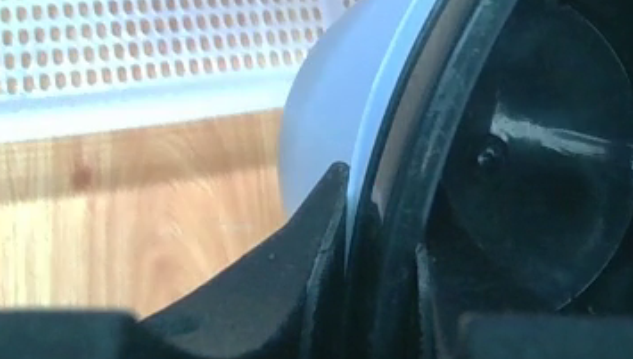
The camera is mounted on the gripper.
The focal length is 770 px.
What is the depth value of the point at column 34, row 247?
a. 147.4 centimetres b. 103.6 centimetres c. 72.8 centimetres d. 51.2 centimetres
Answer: d.
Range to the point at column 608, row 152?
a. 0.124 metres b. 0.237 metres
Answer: b.
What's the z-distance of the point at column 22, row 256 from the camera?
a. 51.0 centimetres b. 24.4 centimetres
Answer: a.
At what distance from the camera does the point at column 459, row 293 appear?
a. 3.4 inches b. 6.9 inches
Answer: a.
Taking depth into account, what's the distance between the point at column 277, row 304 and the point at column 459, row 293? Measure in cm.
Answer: 2.0 centimetres
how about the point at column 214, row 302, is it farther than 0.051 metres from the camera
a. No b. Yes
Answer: b.
